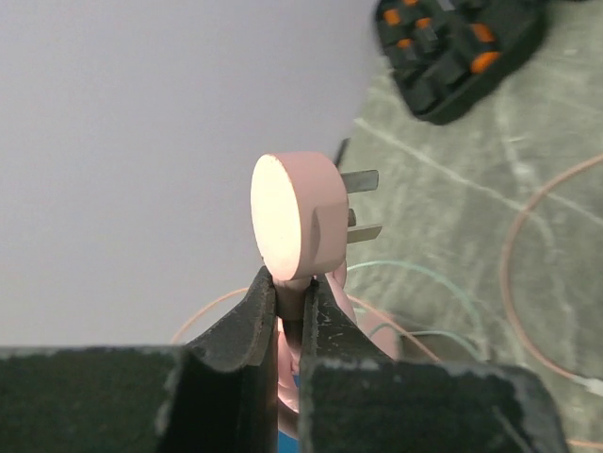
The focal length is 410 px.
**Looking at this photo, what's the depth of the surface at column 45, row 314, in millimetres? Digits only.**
442

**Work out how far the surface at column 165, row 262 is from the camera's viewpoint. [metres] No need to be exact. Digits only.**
0.49

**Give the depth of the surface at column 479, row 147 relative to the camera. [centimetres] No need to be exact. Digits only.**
37

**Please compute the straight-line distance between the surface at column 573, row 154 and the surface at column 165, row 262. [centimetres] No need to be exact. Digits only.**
42

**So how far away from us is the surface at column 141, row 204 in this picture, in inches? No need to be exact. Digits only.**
18

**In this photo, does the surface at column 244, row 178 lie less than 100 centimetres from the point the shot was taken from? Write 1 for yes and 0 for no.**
1

